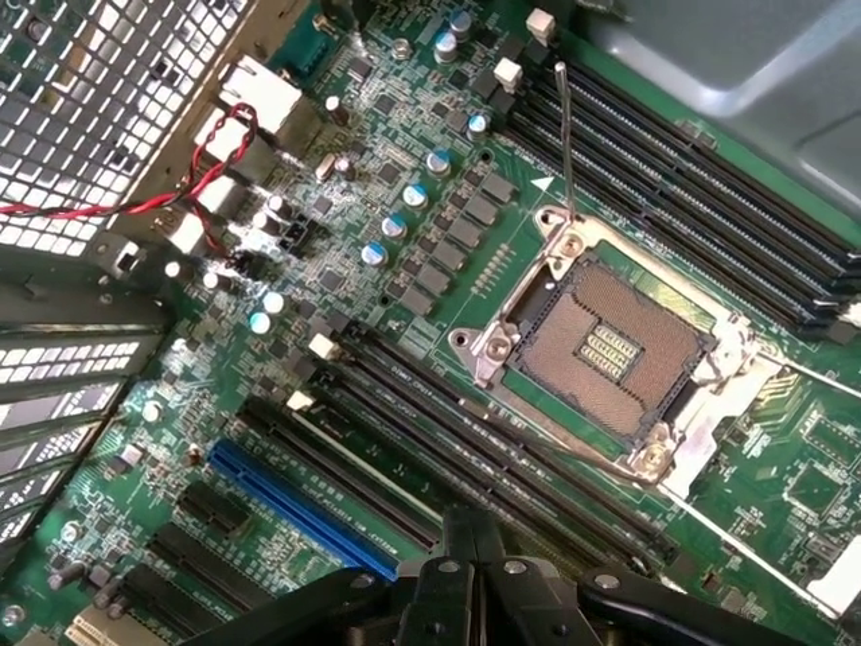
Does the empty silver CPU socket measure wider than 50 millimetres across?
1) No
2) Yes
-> 2
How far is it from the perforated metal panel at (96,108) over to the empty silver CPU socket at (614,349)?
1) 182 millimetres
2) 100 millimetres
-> 1
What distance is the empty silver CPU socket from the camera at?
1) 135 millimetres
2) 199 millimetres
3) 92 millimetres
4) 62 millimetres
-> 2
